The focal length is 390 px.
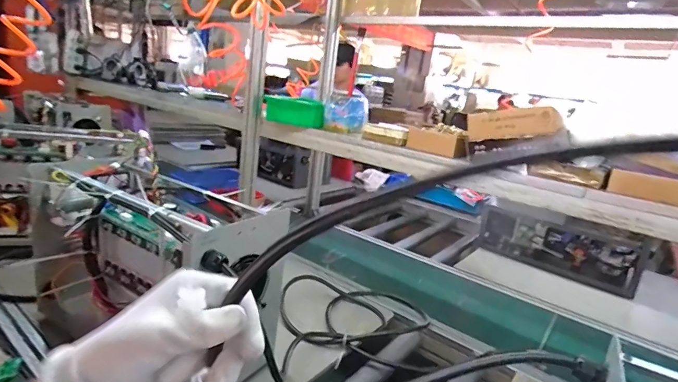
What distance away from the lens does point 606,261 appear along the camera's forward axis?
136.0 centimetres

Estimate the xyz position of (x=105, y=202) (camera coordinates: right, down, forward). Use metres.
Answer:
(-0.405, 0.020, 0.698)

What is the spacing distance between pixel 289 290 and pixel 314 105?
21.44 inches

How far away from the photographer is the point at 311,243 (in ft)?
4.68

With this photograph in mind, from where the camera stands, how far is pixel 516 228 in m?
1.48

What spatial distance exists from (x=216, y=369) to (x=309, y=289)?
28.57 inches

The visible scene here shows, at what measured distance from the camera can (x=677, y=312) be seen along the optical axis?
1187 mm

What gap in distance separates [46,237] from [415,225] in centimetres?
150.2

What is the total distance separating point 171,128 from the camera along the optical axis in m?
2.61

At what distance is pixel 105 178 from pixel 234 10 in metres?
0.49

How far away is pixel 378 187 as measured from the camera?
7.612 feet

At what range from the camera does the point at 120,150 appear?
47.72 inches

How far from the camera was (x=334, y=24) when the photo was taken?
4.930 feet

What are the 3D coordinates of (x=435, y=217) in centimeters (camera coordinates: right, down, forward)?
(48.7, 13.6, 197.8)

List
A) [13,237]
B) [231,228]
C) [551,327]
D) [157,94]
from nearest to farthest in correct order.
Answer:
[231,228] → [551,327] → [13,237] → [157,94]

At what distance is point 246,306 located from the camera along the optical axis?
0.901 feet

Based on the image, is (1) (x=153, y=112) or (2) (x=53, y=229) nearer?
(2) (x=53, y=229)

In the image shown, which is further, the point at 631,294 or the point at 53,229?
the point at 631,294

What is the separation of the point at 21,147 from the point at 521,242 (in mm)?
1664

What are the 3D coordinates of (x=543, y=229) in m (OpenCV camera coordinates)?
(0.754, 0.142, 1.432)

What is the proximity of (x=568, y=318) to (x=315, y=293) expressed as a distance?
0.69m

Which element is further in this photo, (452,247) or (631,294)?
(452,247)

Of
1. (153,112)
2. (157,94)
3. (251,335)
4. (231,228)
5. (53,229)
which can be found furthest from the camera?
(153,112)
